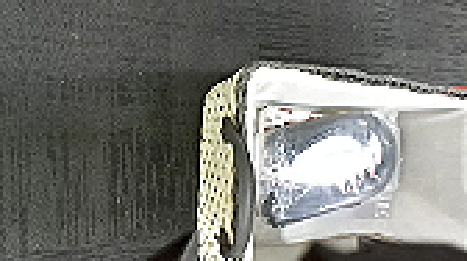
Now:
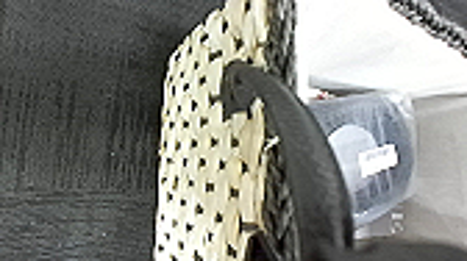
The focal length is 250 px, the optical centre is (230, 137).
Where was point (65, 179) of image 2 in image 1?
[75, 236]
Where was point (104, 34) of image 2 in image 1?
[92, 60]
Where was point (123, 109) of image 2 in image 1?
[129, 144]
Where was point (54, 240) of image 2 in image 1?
out of view
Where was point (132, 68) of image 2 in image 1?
[131, 93]
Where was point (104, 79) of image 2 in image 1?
[101, 112]
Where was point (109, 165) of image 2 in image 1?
[123, 212]
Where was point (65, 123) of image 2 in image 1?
[65, 172]
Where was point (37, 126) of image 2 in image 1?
[34, 181]
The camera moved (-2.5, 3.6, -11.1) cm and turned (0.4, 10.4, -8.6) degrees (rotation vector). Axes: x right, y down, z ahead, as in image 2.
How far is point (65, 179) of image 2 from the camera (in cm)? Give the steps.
In image 1: (75, 236)
Lens distortion: small
With the camera's turn undone = (75, 236) rotated by (-0.4, -10.4, 8.6) degrees = (-14, 222)
Shift in x = -14 - 65 = -79 px
Pixels from centre = -14 - 230 = -244 px
Depth = (focal length * move right - pixels from centre * move ahead) / shift = (250 * (-2.5) - (-244) * (-11.1)) / (-79) = (-625 - 2708.4) / (-79) = -3333.4 / (-79) = 42.2 cm
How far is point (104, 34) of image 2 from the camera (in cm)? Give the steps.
In image 1: (92, 60)
Lens distortion: small
With the camera's turn undone = (92, 60) rotated by (-0.4, -10.4, 8.6) degrees = (42, 27)
Shift in x = 42 - 104 = -62 px
Pixels from centre = 42 - 230 = -188 px
Depth = (focal length * move right - pixels from centre * move ahead) / shift = (250 * (-2.5) - (-188) * (-11.1)) / (-62) = (-625 - 2086.8) / (-62) = -2711.8 / (-62) = 43.7 cm
